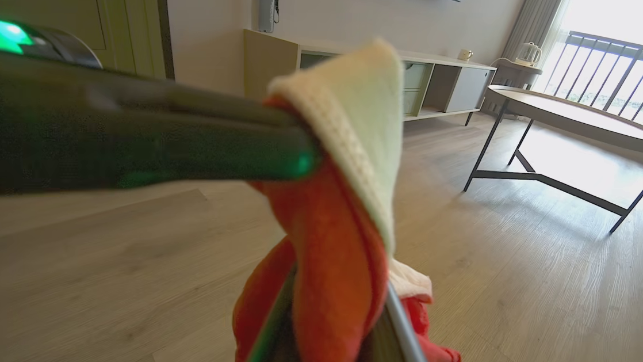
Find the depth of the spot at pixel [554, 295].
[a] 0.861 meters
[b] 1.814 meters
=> a
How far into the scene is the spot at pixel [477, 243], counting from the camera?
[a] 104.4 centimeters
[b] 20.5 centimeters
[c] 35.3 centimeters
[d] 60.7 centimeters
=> a
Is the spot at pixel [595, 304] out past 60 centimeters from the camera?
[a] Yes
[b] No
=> a
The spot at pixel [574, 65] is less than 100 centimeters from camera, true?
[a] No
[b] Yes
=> a
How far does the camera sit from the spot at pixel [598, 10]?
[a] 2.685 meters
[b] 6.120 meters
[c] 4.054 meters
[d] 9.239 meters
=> a
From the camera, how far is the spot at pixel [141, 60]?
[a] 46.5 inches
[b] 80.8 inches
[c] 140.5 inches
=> a
